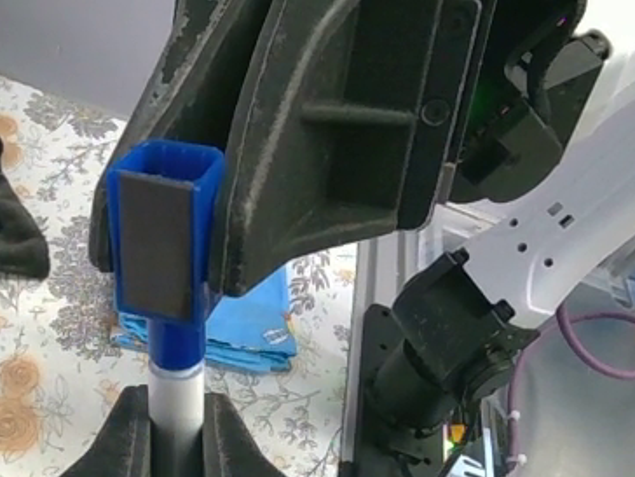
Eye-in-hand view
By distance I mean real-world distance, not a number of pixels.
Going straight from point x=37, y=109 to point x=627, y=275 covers 65 centimetres.
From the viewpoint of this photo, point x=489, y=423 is 64 centimetres away.
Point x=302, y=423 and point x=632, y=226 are 26 centimetres apart.
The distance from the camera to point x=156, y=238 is 10 centimetres.
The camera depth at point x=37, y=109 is 71 centimetres.
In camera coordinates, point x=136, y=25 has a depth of 75 centimetres.
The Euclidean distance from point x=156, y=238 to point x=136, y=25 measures 70 centimetres.
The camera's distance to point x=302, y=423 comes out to 57 centimetres.
